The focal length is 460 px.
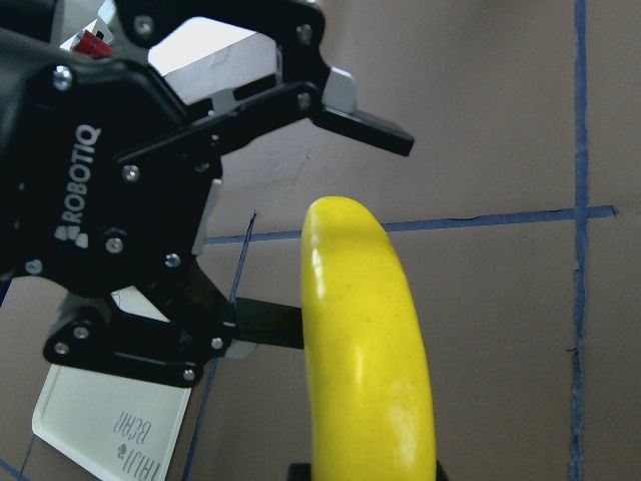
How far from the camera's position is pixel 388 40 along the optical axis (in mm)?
604

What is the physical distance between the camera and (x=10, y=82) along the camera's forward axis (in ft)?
0.423

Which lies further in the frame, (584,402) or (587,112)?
(587,112)

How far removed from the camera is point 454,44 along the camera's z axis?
1.741 ft

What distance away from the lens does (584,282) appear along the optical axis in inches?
14.04

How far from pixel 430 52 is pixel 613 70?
0.206 m

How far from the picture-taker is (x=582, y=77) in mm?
421

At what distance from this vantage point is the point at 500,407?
358 millimetres

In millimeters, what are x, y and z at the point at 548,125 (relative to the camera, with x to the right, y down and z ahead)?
(207, -103, 423)

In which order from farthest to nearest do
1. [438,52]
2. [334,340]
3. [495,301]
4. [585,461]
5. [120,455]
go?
1. [120,455]
2. [438,52]
3. [495,301]
4. [585,461]
5. [334,340]

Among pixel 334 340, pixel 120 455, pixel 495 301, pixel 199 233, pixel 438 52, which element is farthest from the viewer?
pixel 120 455

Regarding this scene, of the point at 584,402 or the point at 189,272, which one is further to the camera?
the point at 584,402

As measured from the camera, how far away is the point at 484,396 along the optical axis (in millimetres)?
369

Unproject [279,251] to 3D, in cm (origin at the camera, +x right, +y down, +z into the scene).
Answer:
(-5.2, 1.5, 57.7)

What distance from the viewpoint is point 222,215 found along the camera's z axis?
67.9 cm

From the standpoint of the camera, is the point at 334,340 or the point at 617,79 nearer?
the point at 334,340

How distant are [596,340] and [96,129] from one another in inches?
13.75

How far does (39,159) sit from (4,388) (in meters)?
0.982

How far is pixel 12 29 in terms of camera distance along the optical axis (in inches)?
6.39

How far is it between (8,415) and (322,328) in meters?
0.954

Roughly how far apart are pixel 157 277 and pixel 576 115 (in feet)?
1.295

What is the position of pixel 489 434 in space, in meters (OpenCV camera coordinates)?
(0.129, 0.150, 0.356)
